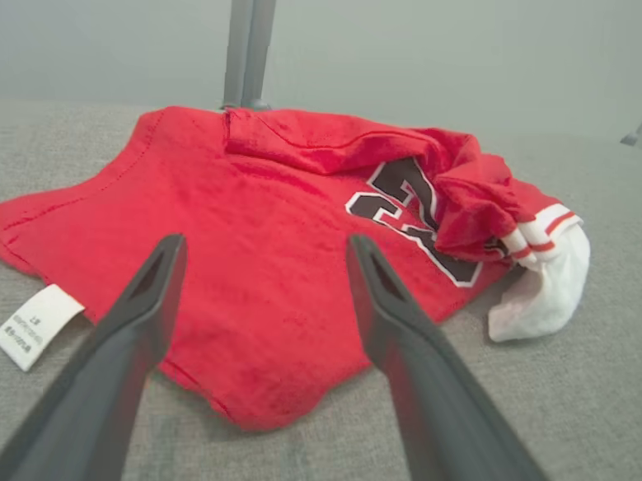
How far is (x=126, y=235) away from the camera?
7.21 inches

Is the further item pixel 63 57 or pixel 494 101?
pixel 494 101

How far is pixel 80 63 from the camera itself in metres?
0.54

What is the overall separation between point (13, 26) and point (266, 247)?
579 mm

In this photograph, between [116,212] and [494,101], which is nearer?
[116,212]

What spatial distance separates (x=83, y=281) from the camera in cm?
16.0

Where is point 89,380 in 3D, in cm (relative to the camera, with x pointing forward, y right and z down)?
(6.0, -3.7, 2.3)

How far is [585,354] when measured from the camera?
0.23 m

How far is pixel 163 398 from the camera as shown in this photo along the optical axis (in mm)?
148

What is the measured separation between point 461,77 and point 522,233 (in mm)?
701

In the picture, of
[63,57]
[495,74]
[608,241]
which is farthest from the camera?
[495,74]

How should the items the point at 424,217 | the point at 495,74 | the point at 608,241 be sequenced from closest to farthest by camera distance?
the point at 424,217 → the point at 608,241 → the point at 495,74

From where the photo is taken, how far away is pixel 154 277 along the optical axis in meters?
0.08

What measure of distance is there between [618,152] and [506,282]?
414 millimetres

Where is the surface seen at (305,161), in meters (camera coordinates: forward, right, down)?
(0.235, -0.009, -0.047)

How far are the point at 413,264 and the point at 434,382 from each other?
0.485ft

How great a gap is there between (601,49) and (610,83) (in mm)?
105

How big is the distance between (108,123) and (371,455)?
28.7cm

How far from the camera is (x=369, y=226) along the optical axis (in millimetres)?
217

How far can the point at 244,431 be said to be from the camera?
14.9 cm

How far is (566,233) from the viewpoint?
21.8 cm

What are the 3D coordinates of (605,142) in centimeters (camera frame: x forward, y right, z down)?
(57.2, 36.7, -12.9)

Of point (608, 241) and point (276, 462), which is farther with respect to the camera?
point (608, 241)
